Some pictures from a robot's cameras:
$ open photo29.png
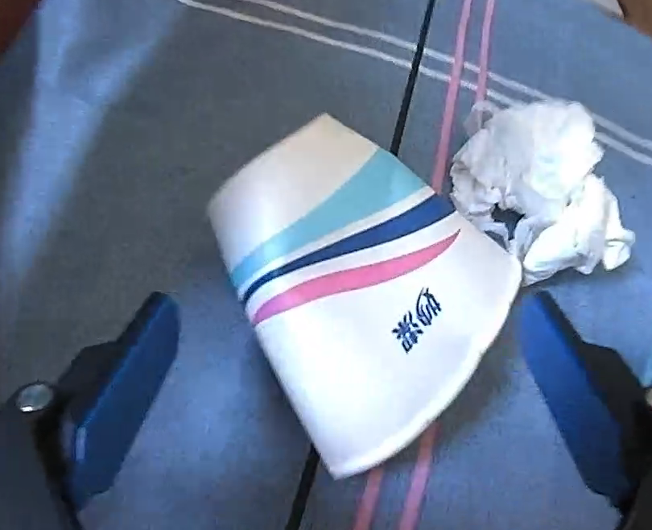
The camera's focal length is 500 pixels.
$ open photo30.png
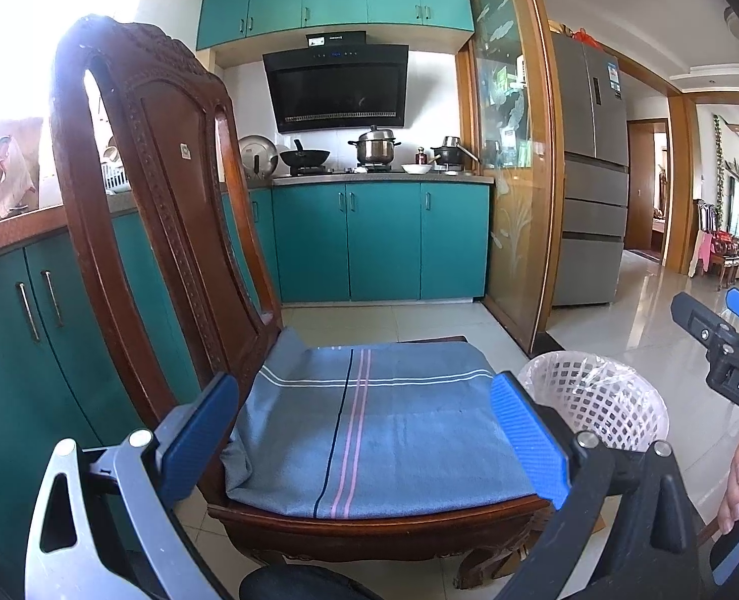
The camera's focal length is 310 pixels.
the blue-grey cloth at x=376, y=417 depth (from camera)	455 mm
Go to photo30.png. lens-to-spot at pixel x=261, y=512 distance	290 mm
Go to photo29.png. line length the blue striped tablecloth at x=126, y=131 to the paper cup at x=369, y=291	113 mm
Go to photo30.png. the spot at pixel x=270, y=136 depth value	1986 mm
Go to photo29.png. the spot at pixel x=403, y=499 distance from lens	143 mm
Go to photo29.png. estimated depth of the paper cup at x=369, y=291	131 mm
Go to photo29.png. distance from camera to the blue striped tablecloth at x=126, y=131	174 mm
